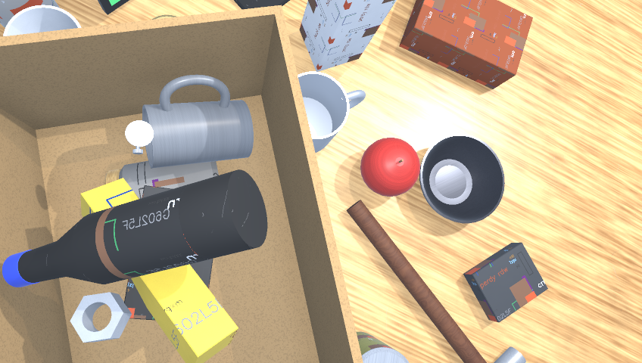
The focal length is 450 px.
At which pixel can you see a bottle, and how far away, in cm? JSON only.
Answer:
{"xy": [151, 234], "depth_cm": 32.5}

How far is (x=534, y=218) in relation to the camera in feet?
2.21

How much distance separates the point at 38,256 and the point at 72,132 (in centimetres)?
24.2

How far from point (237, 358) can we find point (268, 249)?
13.9 centimetres

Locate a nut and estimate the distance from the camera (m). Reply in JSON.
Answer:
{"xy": [86, 316], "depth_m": 0.393}

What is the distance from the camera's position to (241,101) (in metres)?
0.50

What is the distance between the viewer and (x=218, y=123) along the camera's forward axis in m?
0.47

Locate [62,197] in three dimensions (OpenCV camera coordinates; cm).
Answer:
(-31.7, 2.0, 55.4)

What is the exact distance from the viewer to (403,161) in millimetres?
569

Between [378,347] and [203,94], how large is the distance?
0.37 meters

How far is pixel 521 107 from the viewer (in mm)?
698

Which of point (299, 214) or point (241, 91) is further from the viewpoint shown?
point (241, 91)

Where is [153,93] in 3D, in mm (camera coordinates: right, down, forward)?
(-197, -103, 529)

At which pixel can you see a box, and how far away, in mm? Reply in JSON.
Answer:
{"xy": [469, 37], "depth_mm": 630}

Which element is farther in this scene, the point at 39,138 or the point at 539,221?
the point at 539,221

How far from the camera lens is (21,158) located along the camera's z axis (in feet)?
1.65

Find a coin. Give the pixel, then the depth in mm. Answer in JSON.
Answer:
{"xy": [139, 133], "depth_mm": 437}

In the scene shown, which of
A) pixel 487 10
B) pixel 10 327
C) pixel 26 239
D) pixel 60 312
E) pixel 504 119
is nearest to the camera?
pixel 10 327

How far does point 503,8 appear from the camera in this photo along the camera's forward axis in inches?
25.52

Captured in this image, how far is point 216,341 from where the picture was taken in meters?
0.38

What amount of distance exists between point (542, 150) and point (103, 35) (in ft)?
2.02
